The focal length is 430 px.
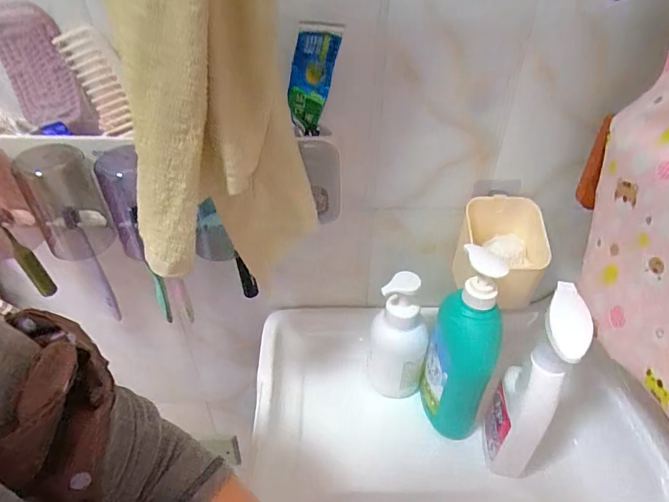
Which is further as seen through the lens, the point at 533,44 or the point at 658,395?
the point at 533,44

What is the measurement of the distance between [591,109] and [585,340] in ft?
1.209

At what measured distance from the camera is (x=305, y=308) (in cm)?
70.1

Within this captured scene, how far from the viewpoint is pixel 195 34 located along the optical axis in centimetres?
30.7

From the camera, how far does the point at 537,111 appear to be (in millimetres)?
582

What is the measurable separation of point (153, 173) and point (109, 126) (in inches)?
8.27

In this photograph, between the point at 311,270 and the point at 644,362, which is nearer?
the point at 644,362

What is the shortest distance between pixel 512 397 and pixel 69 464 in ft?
1.423

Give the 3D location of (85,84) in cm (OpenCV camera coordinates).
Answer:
(-27.0, -18.1, 47.1)

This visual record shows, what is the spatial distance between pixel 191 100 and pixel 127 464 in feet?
0.827

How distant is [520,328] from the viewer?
0.699 meters

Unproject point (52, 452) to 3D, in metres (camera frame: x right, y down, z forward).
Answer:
(-0.136, 0.097, 0.210)

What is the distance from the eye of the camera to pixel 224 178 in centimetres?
37.3

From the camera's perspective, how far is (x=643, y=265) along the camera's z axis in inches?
15.12

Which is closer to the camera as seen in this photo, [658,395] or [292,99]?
[658,395]

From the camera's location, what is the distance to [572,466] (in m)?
0.544

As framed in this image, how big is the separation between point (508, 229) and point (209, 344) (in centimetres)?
54.0

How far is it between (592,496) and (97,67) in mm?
734

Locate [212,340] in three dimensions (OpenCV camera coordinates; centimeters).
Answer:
(-21.8, 15.9, 77.6)

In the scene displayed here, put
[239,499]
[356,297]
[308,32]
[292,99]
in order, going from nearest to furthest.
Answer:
[239,499]
[308,32]
[292,99]
[356,297]

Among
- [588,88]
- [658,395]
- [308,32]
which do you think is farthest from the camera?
[588,88]

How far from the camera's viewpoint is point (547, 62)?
1.598ft

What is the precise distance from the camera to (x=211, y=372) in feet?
2.741
